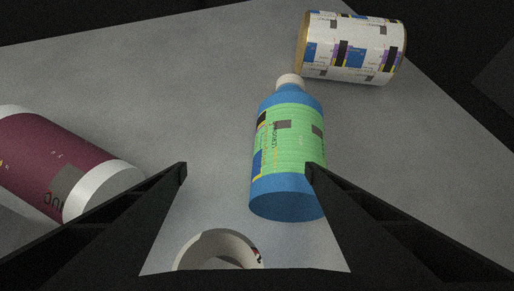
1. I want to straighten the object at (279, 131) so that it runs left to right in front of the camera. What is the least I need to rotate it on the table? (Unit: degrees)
Approximately 86 deg
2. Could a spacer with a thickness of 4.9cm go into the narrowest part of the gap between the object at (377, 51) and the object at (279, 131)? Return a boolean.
False
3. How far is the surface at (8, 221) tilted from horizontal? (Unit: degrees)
Approximately 90 deg
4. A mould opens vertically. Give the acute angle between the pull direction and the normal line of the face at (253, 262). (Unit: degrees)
Approximately 82 deg
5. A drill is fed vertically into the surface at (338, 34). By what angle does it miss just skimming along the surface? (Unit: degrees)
Approximately 56 deg
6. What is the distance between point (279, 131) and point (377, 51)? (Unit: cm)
Approximately 15.7cm
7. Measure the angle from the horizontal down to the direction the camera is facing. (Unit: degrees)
Approximately 56 deg
